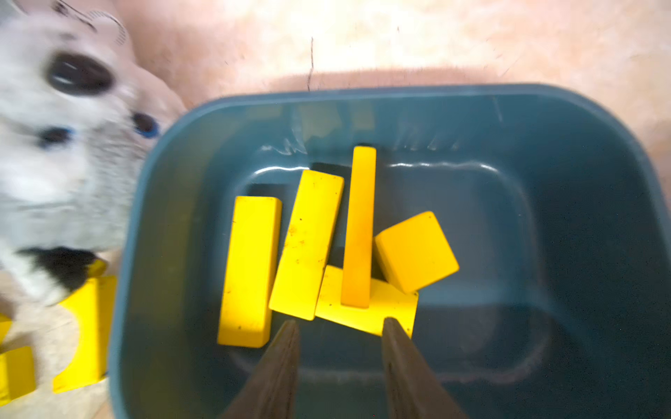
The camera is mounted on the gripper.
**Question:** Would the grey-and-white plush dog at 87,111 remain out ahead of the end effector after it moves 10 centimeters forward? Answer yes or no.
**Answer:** No

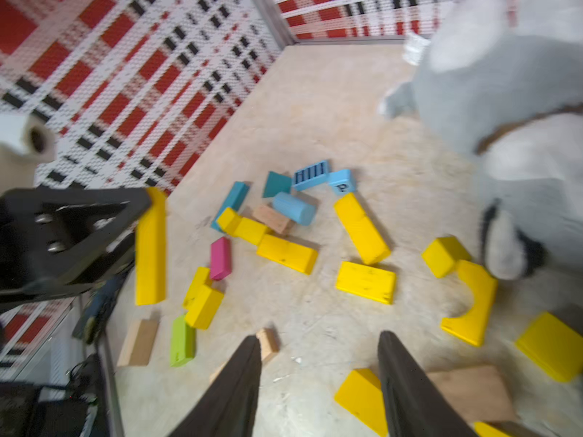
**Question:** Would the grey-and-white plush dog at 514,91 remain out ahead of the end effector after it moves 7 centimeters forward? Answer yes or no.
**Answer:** Yes

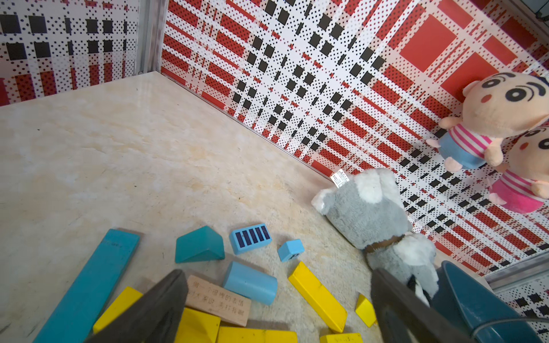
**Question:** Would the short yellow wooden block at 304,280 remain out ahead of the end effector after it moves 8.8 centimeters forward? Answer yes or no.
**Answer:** Yes

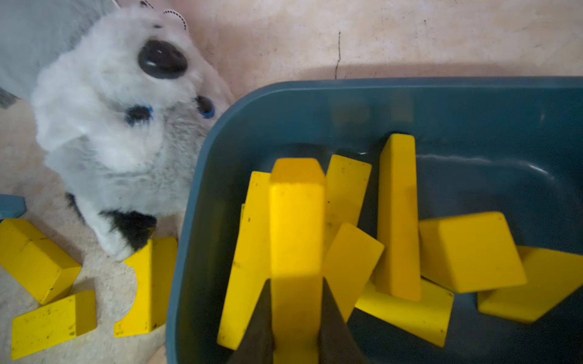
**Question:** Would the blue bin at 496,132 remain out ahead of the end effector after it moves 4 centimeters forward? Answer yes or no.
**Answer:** Yes

